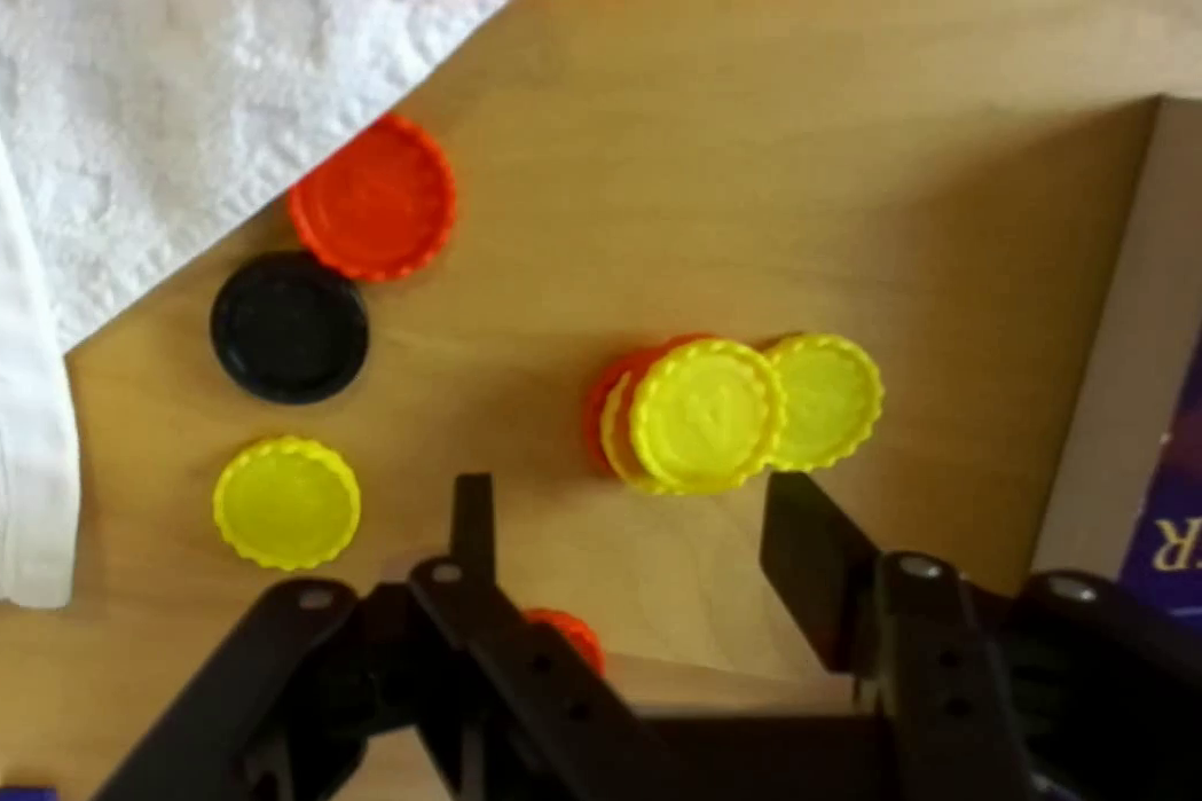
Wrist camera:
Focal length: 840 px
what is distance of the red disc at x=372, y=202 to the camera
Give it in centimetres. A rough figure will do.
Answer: 16 cm from the camera.
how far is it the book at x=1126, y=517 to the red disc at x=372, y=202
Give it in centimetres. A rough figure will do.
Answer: They're about 17 cm apart.
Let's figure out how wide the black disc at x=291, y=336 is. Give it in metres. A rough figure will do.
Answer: I'd put it at 0.03 m.
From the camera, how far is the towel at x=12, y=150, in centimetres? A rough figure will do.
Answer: Depth: 15 cm.
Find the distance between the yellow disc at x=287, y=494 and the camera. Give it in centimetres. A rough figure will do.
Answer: Approximately 19 cm.
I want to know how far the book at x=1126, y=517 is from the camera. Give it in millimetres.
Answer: About 176 mm from the camera.
